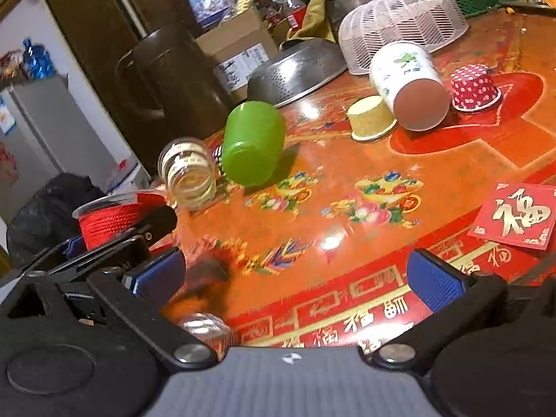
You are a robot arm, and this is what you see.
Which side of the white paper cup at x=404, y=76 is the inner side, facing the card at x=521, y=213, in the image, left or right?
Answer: Right
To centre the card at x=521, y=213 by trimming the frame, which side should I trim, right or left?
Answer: Left
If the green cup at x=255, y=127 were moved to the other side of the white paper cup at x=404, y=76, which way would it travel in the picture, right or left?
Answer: Right
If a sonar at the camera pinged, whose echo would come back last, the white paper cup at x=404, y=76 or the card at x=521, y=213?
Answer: The white paper cup
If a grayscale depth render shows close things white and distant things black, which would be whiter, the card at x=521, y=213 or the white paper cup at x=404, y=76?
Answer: The card
